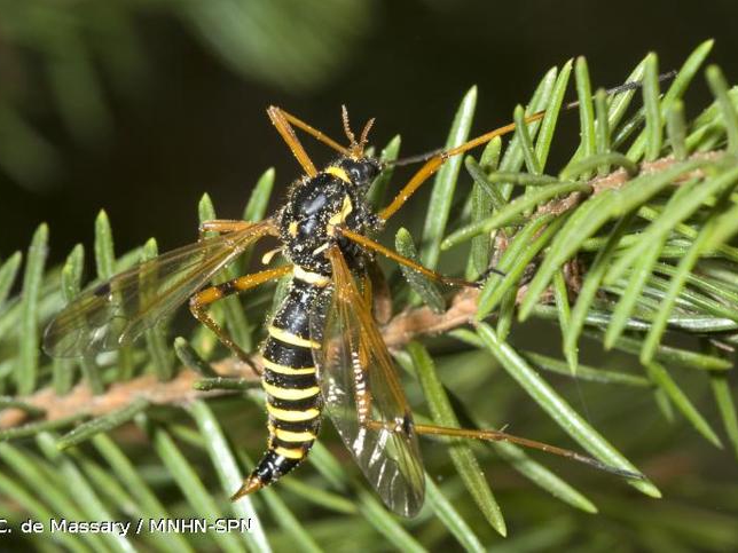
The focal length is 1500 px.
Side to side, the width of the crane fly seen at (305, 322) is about 2.7 centimeters.
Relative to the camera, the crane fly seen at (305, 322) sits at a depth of 8.4 centimeters.
